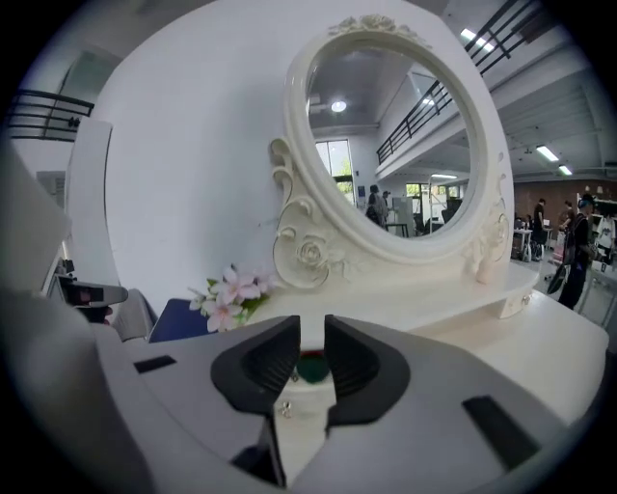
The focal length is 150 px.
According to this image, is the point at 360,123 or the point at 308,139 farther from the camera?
the point at 360,123

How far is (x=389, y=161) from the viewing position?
3.287 metres

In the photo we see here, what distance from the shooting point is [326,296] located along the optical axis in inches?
11.91

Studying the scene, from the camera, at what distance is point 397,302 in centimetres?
25.4

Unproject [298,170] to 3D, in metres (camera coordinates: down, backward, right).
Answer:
(-0.146, -0.259, -0.022)

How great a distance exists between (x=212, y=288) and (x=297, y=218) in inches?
8.15

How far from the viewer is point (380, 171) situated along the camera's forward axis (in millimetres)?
3491

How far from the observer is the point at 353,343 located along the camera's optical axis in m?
0.074

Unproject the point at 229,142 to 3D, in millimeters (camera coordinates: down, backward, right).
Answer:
(-268, -299, -206)

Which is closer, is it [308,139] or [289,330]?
[289,330]

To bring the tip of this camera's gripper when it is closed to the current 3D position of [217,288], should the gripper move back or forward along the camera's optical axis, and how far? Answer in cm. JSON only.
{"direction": "forward", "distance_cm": 11.9}

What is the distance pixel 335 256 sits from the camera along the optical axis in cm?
29.2

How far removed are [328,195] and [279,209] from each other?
125mm

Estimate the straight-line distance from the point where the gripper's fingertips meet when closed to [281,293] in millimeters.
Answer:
228

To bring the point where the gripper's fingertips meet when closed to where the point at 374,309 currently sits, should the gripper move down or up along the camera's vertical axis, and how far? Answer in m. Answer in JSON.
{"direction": "down", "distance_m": 0.062}

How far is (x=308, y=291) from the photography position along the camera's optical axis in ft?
1.024

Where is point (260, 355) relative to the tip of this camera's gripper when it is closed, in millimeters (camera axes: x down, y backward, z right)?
(6, 40, -20)

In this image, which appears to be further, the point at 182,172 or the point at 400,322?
the point at 182,172

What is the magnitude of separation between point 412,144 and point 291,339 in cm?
420.9

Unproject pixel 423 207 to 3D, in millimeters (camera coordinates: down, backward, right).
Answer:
(-1041, -3264, 3046)

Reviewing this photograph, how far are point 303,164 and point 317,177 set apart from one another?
1.44 inches

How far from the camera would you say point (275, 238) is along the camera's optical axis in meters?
0.290

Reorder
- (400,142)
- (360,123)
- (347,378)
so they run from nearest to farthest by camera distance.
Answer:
(347,378) < (400,142) < (360,123)

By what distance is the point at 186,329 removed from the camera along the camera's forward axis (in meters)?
0.354

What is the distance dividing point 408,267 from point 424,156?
3949 mm

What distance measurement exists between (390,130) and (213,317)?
4992 millimetres

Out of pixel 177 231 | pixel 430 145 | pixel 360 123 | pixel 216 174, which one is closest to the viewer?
pixel 216 174
